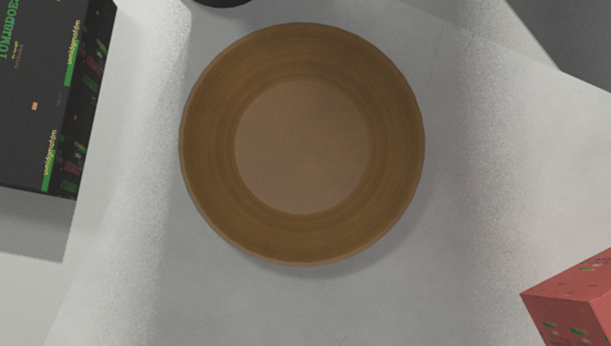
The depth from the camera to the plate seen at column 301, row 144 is 63.7 centimeters.
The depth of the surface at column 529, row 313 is 62.8 centimeters.
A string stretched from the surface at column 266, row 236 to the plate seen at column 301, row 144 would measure 6.6 centimeters.
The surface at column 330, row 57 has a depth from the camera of 63.3 centimeters.
